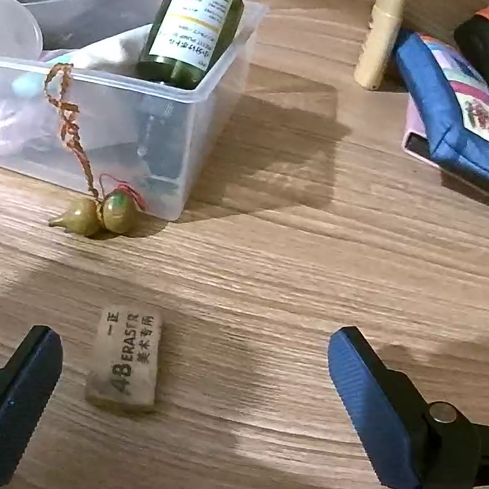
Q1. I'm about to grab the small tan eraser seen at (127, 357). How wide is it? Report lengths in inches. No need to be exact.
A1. Approximately 1 inch.

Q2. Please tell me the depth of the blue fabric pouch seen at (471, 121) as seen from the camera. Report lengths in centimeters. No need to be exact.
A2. Approximately 18 centimeters.

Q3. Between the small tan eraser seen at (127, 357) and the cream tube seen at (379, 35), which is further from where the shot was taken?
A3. The cream tube.

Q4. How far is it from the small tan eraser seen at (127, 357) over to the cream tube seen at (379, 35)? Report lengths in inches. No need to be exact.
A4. Approximately 12 inches.

